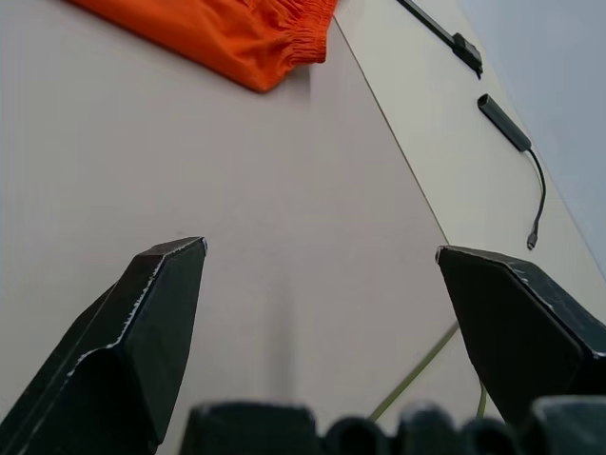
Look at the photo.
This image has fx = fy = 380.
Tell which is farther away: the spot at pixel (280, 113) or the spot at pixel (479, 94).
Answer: the spot at pixel (479, 94)
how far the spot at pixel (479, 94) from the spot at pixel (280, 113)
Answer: 0.401 m
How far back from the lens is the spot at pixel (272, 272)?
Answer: 0.215 m
